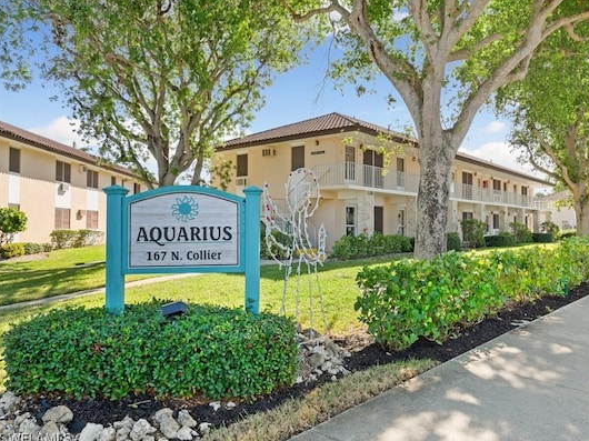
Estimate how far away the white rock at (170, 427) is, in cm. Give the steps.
Edges: (169, 416), (169, 438)
True span ~ 16.9 cm
Span in pixels = 438 - 416 = 22 px
Focal length ~ 430 px
Distance = focal length * true span / span in pixels = 430 * 16.9 / 22 = 330.3 cm
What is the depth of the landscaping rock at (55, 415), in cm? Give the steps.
Edges: (42, 415), (73, 416)
True span ~ 23.4 cm
Span in pixels = sqrt((73 - 42)**2 + (416 - 415)**2) = 31 px
Distance = focal length * true span / span in pixels = 430 * 23.4 / 31 = 324.6 cm
